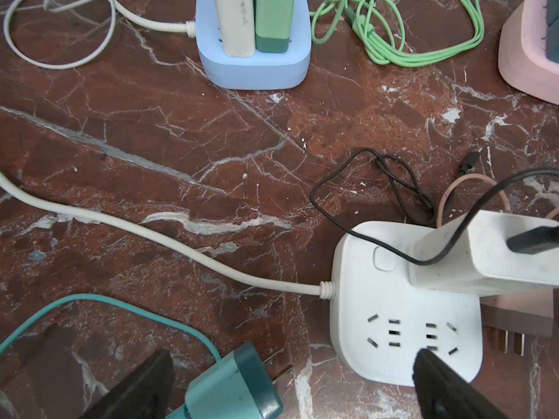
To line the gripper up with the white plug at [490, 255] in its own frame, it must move 2 cm up.
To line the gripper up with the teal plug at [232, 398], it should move 3 cm to the left and 6 cm down.
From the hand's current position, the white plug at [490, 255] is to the right.
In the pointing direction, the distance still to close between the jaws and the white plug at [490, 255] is 4 cm.
